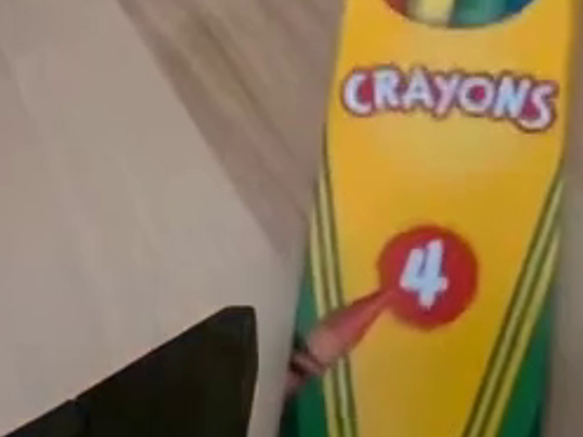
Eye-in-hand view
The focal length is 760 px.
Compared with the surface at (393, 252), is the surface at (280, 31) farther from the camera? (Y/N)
Y.
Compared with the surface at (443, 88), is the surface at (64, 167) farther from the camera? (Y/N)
Y.
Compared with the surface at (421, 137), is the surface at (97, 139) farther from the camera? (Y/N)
Y.
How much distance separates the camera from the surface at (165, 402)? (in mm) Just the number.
76
